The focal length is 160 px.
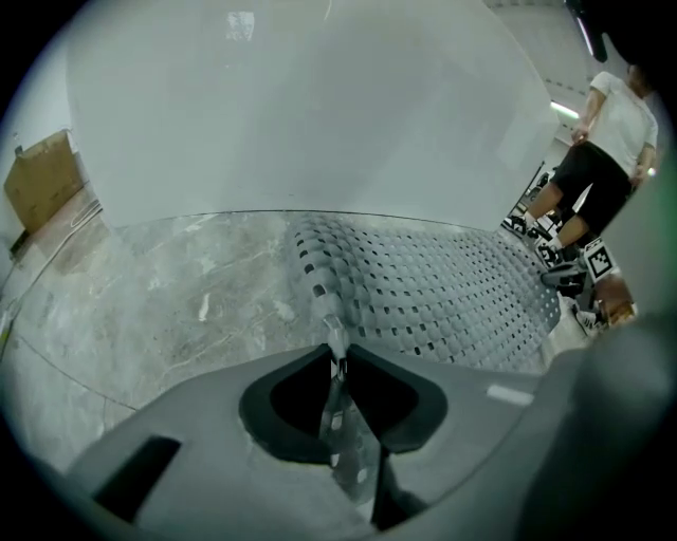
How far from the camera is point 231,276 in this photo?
198 mm

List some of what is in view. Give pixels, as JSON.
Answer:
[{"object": "mat", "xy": [444, 291]}]

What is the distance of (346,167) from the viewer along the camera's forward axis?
27.3 centimetres

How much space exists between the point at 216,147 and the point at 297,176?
6.00 inches

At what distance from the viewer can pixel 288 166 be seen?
0.814ft

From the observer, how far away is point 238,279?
198mm

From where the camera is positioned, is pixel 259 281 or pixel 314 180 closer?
pixel 259 281

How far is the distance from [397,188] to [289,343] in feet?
1.186

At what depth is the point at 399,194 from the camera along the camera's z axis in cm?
34.3

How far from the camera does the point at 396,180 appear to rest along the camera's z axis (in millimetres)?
312

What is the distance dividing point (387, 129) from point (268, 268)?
0.311 metres

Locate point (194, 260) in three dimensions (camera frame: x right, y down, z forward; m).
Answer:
(-0.228, -0.010, 0.197)

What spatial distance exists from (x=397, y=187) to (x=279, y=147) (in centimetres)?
25.2

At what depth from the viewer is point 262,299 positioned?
0.623ft

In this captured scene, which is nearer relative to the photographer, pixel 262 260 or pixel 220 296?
pixel 220 296

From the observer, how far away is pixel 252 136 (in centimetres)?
19.3

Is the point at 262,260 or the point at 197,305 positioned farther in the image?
the point at 262,260

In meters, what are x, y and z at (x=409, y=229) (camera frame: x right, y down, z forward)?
(0.173, -0.092, 0.373)
